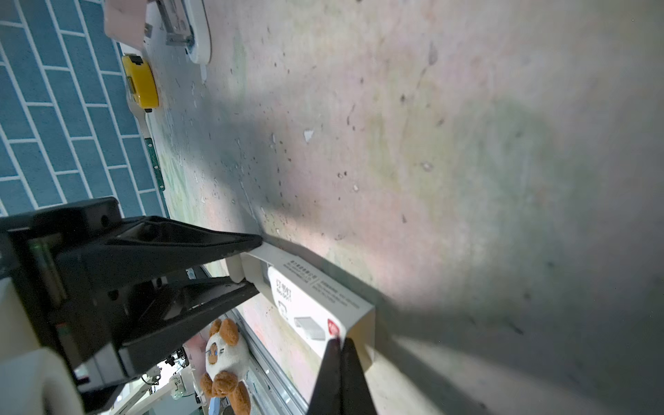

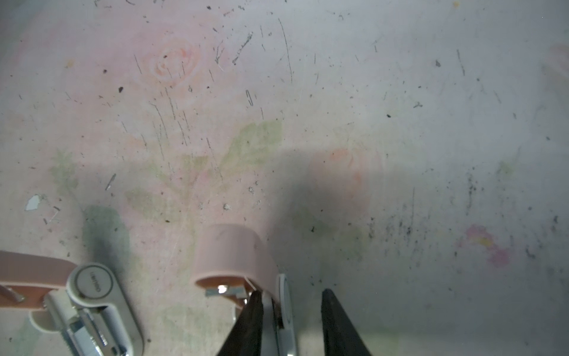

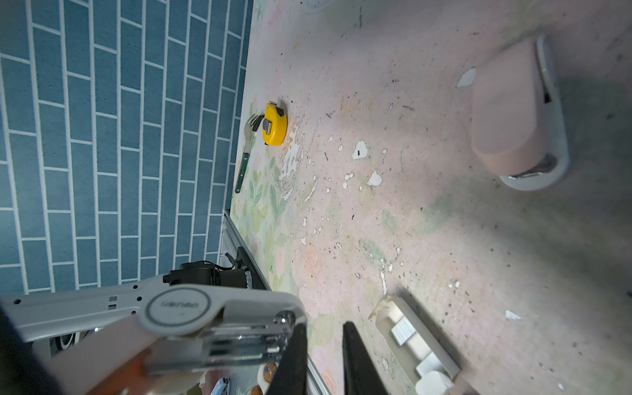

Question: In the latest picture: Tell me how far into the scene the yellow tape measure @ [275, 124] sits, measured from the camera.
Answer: Its depth is about 35.1 centimeters.

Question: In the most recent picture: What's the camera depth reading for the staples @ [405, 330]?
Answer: Somewhere near 17.0 centimeters.

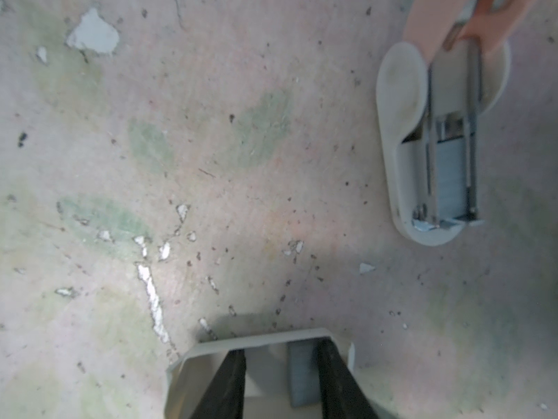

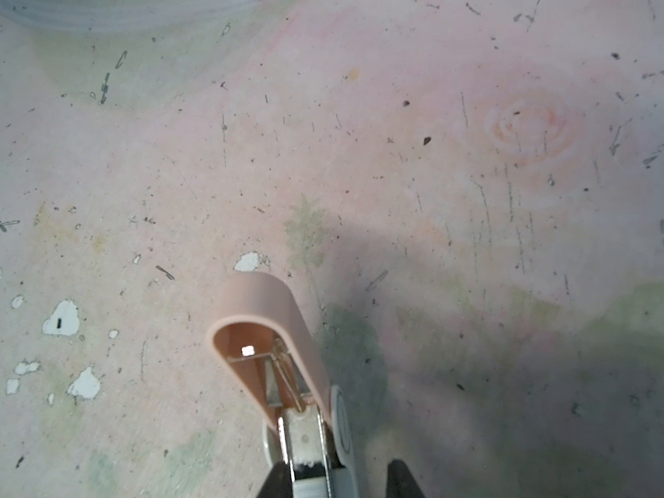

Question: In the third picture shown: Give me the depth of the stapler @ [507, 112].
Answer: 9.2 centimeters, roughly.

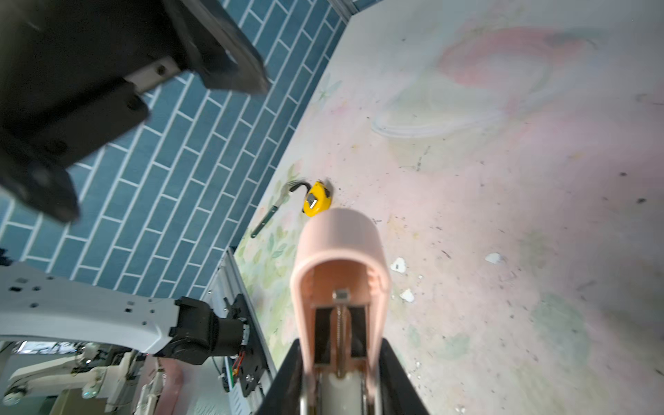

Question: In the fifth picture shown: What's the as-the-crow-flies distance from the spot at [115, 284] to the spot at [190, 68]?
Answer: That's roughly 12.2 centimeters.

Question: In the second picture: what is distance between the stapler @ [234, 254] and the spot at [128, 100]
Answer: Looks like 16.1 centimeters.

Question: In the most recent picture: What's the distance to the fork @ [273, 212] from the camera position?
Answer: About 57.0 centimeters from the camera.

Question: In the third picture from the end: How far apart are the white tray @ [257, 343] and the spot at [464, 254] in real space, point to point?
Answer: Estimated: 9.3 centimeters.

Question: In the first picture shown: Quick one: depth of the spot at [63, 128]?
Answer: I'd say 49.4 centimeters.

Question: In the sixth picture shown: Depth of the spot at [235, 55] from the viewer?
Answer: Maybe 10.2 centimeters.

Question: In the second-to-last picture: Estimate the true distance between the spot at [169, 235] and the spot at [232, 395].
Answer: 8.2 centimeters

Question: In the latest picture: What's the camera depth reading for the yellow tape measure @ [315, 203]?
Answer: Close to 42.0 centimeters.

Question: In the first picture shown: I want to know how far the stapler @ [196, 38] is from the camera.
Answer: Estimated at 14.2 centimeters.

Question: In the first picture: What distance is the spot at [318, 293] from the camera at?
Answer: Somewhere near 9.9 centimeters.

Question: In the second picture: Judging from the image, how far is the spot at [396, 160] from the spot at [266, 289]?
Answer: Around 10.7 centimeters.

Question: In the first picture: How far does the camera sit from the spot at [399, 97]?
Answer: Estimated at 6.4 centimeters.

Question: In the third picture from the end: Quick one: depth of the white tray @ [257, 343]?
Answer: 8.9 centimeters, roughly.

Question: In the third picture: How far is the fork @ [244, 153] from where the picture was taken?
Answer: Depth: 51.3 centimeters.

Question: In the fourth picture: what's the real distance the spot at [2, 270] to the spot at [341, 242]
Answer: They're about 13.1 centimeters apart.

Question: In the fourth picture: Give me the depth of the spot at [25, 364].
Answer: Somewhere near 9.2 centimeters.

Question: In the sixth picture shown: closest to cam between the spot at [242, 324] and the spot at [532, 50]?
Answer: Should be the spot at [532, 50].

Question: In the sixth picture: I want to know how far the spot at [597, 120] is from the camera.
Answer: Maybe 20.1 centimeters.

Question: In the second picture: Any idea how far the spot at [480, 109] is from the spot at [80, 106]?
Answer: The distance is about 28.8 centimeters.

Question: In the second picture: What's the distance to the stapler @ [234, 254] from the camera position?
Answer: That's 6.3 centimeters.

